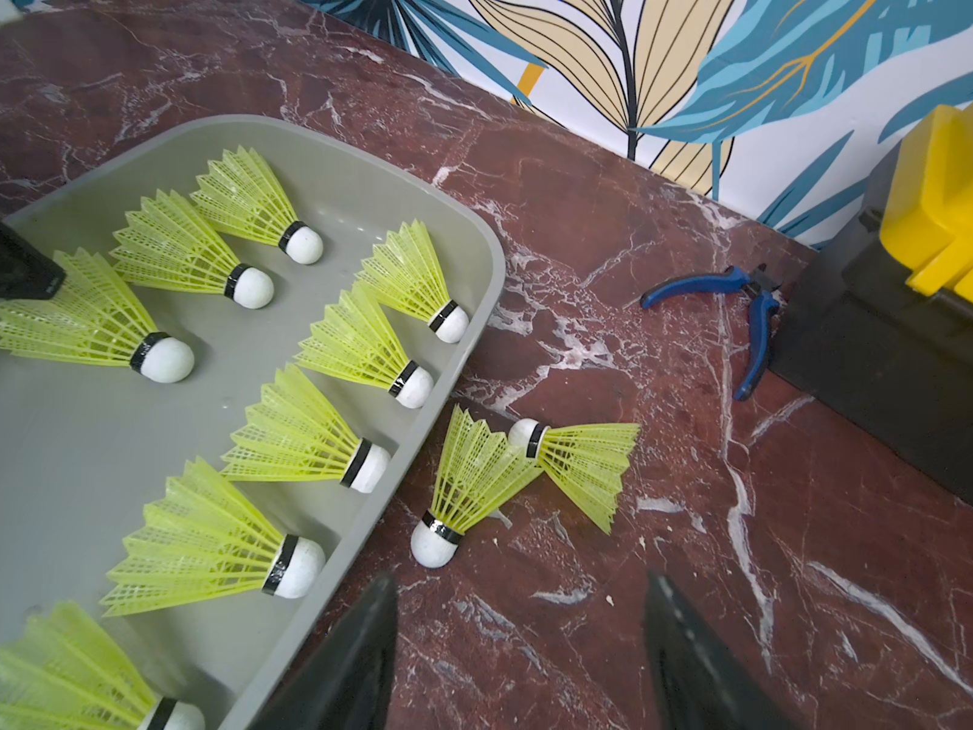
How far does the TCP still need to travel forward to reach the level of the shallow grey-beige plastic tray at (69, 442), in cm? 12.5 centimeters
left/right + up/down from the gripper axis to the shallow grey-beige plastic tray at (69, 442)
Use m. 0.259 meters to the left / 0.056 meters down
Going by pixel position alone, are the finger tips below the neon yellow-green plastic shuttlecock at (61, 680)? no
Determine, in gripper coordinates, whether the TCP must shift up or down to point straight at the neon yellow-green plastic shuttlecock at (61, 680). down
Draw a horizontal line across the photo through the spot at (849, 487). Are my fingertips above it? no
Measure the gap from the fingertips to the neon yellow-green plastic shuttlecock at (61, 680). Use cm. 19.5 centimeters
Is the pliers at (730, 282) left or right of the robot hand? right
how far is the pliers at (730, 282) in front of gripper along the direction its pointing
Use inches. 11.9 inches
